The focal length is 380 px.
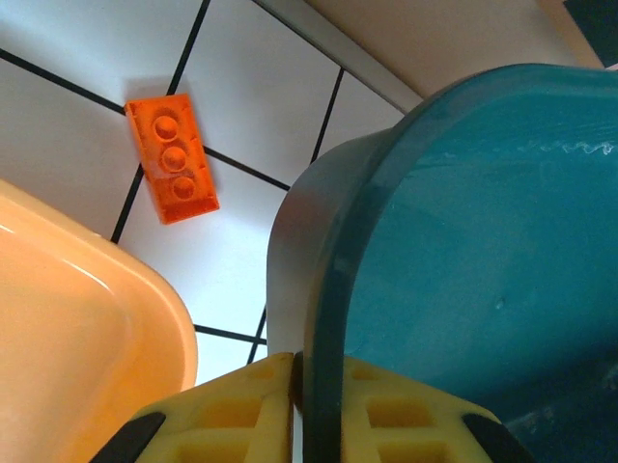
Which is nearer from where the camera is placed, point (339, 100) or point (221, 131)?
point (221, 131)

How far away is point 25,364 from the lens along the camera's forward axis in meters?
0.18

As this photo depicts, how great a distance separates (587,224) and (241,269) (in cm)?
18.2

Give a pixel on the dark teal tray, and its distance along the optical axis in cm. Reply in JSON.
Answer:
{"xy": [463, 212], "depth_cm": 14.6}

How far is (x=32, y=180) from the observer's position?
0.18m

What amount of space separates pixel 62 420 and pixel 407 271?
7.22 inches

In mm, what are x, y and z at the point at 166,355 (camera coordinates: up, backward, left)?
(-56, -174, 64)

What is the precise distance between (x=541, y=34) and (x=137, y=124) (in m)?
0.25

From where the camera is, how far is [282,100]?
24.6cm

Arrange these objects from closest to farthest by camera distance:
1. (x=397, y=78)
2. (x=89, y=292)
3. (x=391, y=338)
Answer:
(x=391, y=338) < (x=89, y=292) < (x=397, y=78)

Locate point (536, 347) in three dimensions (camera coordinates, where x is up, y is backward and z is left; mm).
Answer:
(-55, -182, -110)

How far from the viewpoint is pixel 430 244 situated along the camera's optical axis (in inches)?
5.61

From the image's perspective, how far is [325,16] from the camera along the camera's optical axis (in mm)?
264

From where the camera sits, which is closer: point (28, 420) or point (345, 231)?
point (345, 231)

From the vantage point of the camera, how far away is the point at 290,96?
0.818ft

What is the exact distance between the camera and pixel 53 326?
0.18m

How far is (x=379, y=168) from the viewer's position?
67 mm

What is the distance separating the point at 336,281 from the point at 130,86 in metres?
0.18
